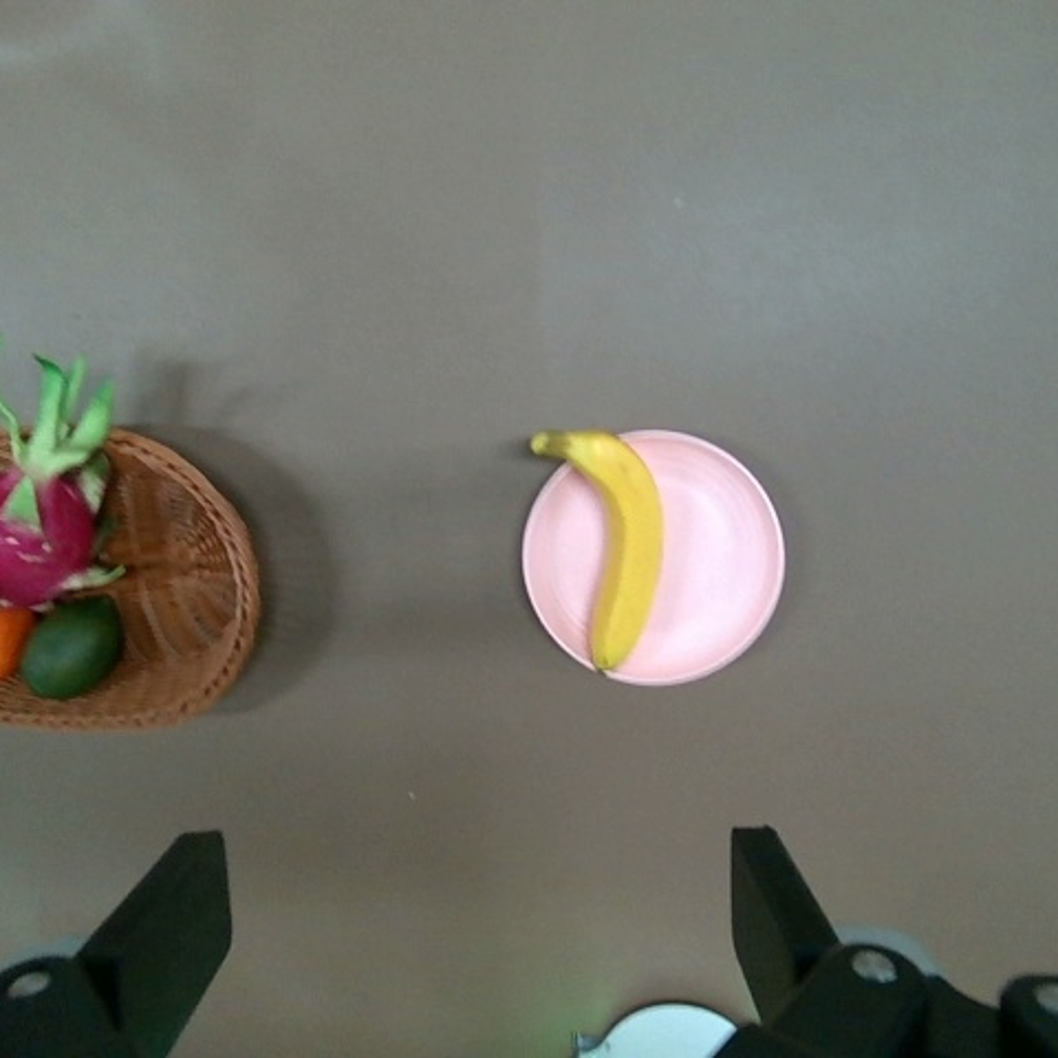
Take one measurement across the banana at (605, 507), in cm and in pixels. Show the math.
Physical size ~ 16.0 cm
Edge pixels: (584, 431), (641, 630)
Size in pixels = sqrt((641 - 584)**2 + (630 - 431)**2) = 207 px
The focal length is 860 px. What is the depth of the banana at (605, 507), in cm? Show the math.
Distance from the camera = focal length * physical size / size in pixels = 860 * 16.0 / 207 = 66.5 cm
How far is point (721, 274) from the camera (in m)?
0.633
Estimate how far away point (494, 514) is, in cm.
68.9
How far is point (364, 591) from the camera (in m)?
0.712
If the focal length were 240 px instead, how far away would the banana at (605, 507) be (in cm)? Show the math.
Distance from the camera = focal length * physical size / size in pixels = 240 * 16.0 / 207 = 18.6 cm
